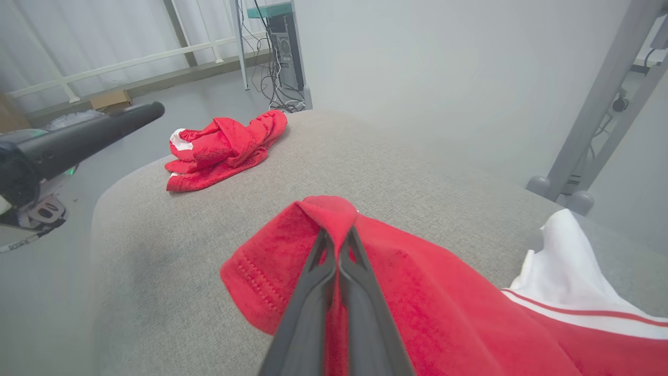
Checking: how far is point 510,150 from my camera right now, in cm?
The camera sees point 510,150 at a depth of 54.3 cm.

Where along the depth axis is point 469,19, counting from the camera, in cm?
Measured from the camera, point 469,19 is 50.1 cm away.

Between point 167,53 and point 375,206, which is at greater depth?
In terms of distance to the camera, between point 167,53 and point 375,206 the larger belongs to point 167,53.

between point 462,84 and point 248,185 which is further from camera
For point 462,84 versus point 248,185, the deeper object is point 462,84.

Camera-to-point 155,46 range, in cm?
Point 155,46 appears at a camera distance of 209.7 cm.

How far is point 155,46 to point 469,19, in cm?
In the real scene, point 155,46 and point 469,19 are separated by 252.2 cm, point to point.

